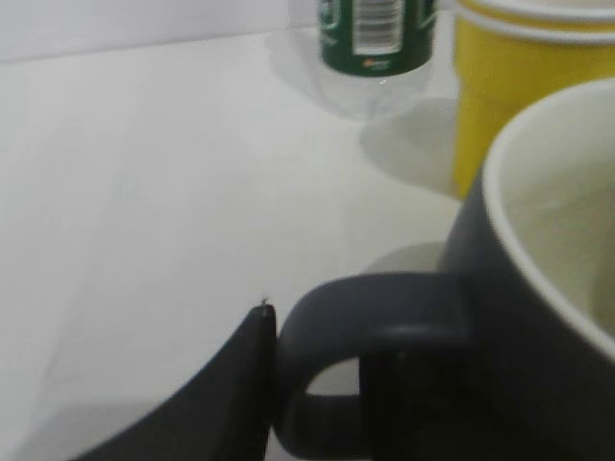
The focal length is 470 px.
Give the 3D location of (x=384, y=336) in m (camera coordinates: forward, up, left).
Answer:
(0.084, -0.022, -0.014)

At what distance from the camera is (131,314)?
0.525ft

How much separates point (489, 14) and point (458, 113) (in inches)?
1.93

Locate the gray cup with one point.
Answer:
(538,289)

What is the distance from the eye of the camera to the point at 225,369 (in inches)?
3.32

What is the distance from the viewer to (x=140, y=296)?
165 mm

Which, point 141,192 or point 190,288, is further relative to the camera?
point 141,192

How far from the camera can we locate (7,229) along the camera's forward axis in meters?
0.196

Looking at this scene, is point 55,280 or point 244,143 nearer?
point 55,280

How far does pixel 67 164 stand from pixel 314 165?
4.65 inches

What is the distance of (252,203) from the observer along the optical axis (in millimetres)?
196

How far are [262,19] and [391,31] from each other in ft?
0.492

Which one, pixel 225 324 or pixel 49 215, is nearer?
pixel 225 324

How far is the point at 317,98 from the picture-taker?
254 mm

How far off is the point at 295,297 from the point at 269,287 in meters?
0.010

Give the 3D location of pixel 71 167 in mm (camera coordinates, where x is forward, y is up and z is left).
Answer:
(224, 22, 111)

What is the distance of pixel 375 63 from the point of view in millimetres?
212

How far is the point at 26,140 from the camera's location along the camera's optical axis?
24.5 centimetres
